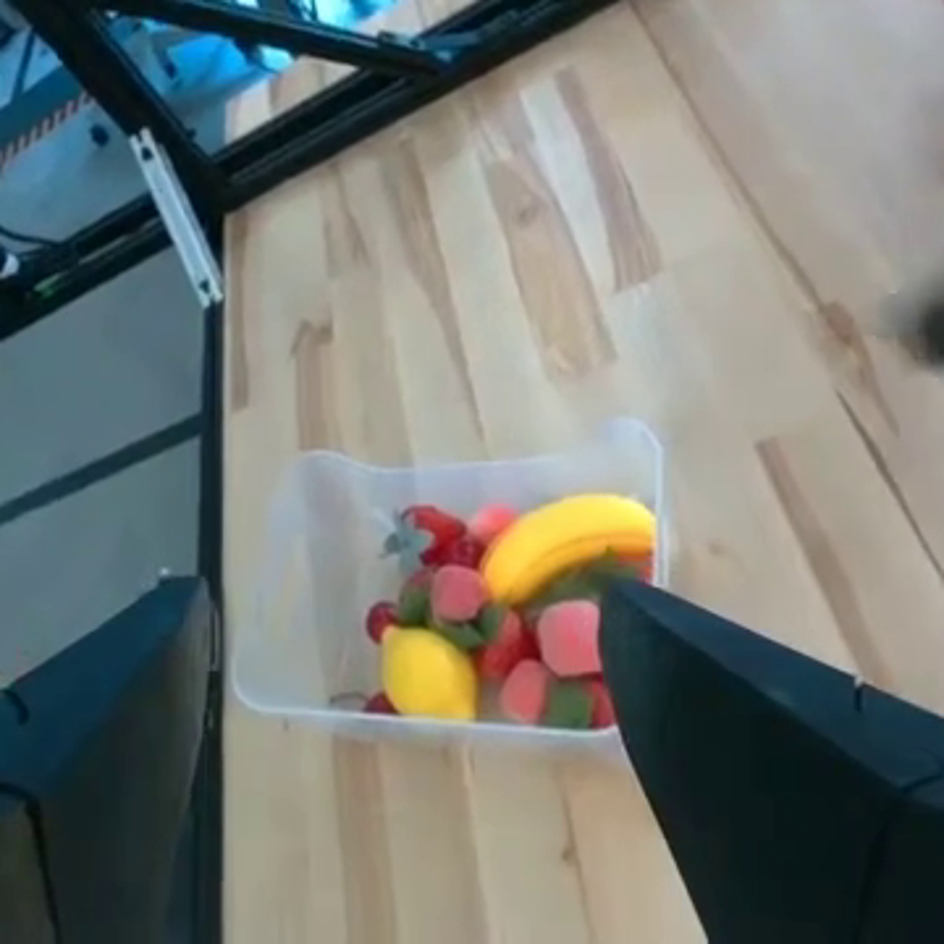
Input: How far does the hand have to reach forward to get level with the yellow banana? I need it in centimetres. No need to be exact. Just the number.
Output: 27
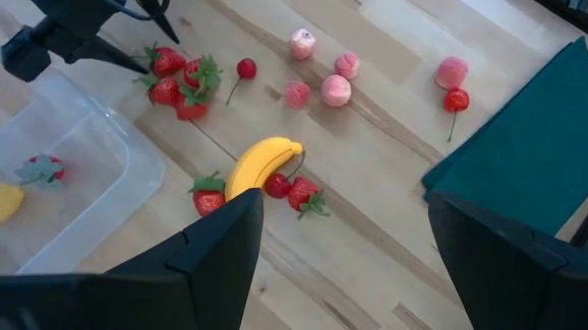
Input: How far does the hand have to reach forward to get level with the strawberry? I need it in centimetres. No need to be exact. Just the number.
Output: 23
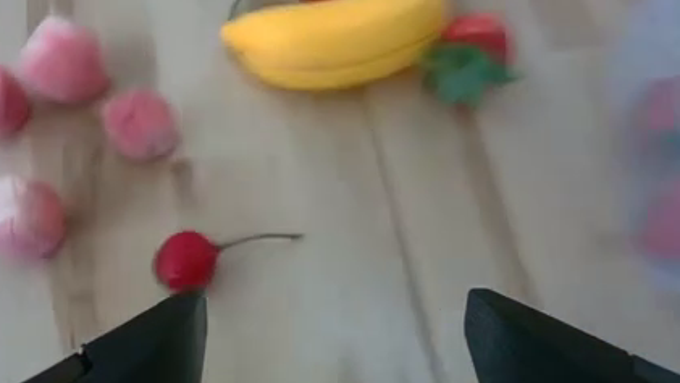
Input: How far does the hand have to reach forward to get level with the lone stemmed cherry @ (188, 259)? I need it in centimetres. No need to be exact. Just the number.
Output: 7
